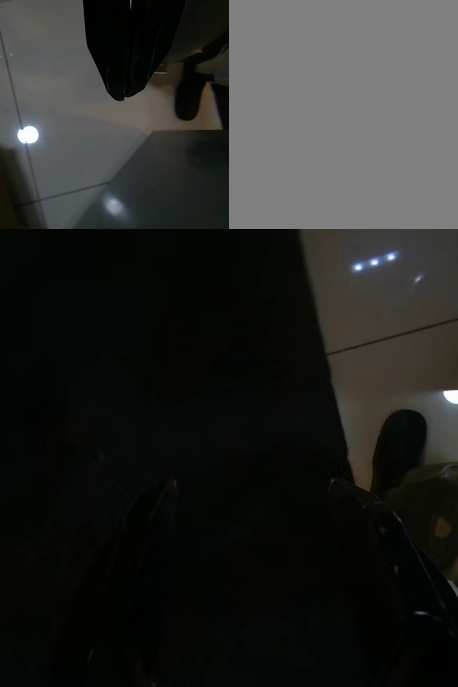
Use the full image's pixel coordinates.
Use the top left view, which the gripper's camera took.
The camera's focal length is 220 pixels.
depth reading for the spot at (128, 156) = 0.639 m
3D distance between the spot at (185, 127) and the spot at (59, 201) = 0.423 m
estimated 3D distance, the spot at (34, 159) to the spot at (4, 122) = 0.130 m
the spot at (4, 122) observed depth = 0.589 m
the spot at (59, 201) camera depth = 0.607 m
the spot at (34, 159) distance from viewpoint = 0.600 m
